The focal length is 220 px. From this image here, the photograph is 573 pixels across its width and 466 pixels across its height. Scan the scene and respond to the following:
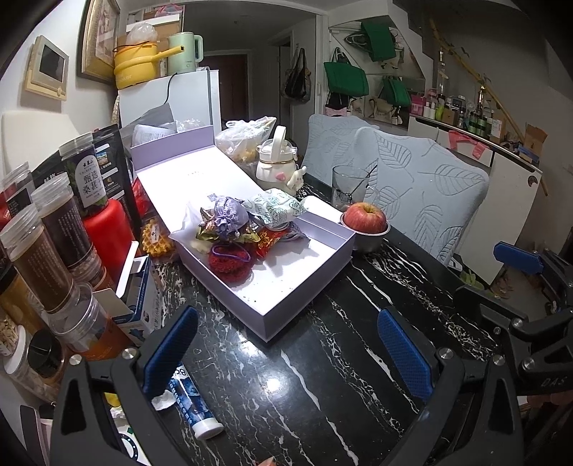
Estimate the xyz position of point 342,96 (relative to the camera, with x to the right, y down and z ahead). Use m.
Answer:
(0.542, -1.381, 1.703)

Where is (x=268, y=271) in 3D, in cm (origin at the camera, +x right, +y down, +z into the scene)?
(-2.8, 4.9, 36.2)

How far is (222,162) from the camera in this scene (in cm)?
49.1

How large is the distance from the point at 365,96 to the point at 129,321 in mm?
2615

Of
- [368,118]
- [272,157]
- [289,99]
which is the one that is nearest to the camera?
[272,157]

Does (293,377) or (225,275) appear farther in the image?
(225,275)

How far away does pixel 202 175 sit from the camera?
0.444 m

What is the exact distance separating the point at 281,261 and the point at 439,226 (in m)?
0.424

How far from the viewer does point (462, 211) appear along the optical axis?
0.413 meters

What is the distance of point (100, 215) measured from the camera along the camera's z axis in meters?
0.230

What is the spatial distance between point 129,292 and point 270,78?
354.4cm

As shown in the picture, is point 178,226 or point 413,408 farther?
point 178,226

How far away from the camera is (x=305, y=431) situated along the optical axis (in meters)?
0.168

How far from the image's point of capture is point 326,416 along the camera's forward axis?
0.182 metres

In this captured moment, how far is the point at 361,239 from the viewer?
0.370 m

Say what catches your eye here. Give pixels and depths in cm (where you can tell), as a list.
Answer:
- red bottle (107, 229): 23.9 cm
- open lilac box (297, 283)
- green-patterned pouch (276, 210): 35.5 cm
- red packet (270, 240): 38.2 cm
- purple pouch (229, 215): 32.7 cm
- blue tube (193, 405): 16.6 cm

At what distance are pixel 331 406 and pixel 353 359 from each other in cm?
6.9

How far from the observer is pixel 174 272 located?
36.0 cm
